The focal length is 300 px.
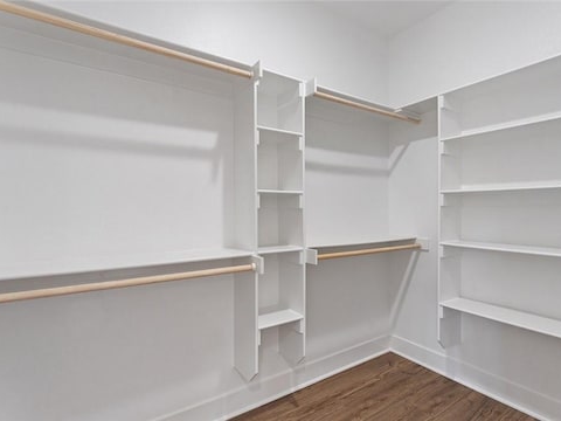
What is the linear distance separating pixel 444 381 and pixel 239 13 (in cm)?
300

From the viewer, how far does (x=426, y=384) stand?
2.20 m

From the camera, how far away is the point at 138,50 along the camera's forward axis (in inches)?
58.5

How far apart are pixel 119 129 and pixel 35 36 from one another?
48 centimetres

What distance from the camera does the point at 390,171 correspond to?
2749 mm

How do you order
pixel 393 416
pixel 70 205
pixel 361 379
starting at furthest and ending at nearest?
pixel 361 379
pixel 393 416
pixel 70 205

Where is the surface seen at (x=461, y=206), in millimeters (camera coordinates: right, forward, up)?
(1385, 2236, 32)

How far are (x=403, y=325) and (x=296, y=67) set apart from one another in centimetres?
236

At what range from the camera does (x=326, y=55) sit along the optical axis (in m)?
2.42

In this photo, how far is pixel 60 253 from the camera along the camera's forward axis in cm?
151

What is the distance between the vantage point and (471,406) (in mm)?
1929

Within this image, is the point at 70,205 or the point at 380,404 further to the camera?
the point at 380,404

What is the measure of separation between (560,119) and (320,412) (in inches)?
87.7

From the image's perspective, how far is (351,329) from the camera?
2524 mm

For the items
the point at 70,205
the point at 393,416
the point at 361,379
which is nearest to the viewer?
the point at 70,205

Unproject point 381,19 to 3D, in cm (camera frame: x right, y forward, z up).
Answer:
(87, 252, 162)

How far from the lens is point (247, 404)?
2005 mm

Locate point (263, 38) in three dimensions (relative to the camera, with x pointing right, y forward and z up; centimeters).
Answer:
(-11, 210, 120)

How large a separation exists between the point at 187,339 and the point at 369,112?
204 cm

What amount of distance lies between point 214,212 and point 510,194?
1964mm

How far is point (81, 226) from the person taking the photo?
156 cm

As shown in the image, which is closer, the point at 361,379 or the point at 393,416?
the point at 393,416
